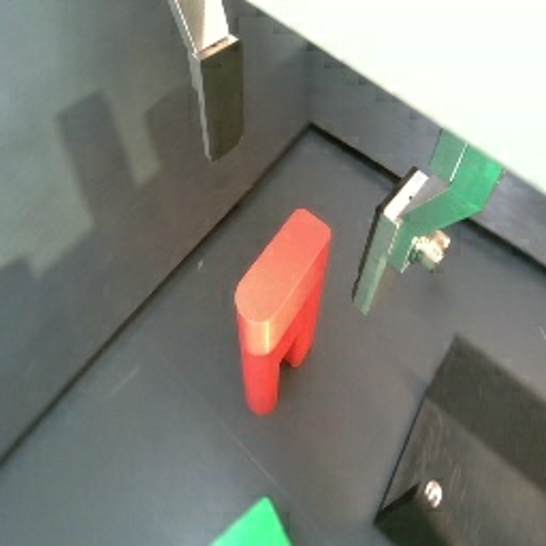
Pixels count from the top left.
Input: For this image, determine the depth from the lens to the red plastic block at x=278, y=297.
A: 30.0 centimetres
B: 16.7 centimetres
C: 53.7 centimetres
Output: B
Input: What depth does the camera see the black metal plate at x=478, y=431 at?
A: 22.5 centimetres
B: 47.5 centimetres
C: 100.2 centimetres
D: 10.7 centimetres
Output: A
